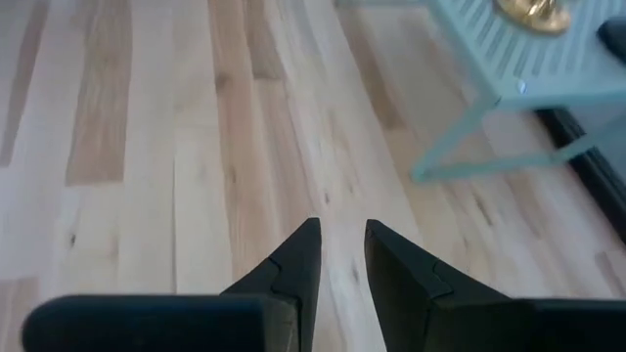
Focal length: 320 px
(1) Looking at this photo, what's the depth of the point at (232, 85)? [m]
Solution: The depth is 0.353 meters.
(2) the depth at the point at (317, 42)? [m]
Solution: Depth: 0.412 meters.
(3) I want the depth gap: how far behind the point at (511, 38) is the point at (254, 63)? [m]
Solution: Something like 0.132 meters.
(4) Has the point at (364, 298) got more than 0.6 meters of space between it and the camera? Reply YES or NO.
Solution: NO
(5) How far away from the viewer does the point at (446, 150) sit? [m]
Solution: That's 0.275 meters.
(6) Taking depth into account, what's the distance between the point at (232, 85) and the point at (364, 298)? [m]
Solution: About 0.259 meters, straight-line.
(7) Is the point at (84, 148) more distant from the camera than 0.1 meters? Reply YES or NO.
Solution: YES
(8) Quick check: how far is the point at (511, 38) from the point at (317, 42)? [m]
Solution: About 0.234 meters apart.
